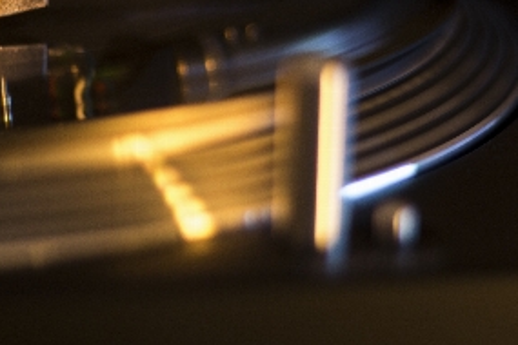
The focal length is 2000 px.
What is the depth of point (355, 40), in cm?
37.8
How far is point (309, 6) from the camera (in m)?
0.402
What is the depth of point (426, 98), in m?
0.354
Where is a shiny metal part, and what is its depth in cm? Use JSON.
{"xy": [311, 151], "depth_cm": 28.2}
